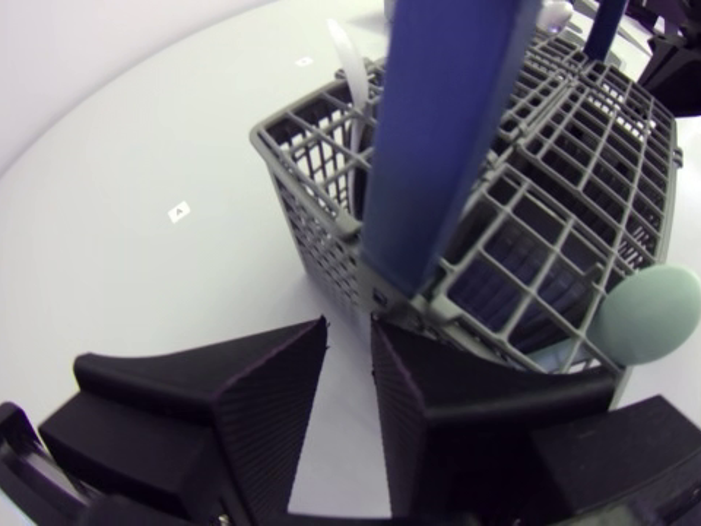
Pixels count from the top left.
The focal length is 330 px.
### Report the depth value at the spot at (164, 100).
0.320 m

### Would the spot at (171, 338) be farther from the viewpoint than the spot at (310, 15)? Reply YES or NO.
NO

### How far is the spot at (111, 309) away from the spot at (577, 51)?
0.369 m

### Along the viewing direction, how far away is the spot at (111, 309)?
0.203 m

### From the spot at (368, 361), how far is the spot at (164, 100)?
0.370 m

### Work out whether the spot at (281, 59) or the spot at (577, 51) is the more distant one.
the spot at (281, 59)

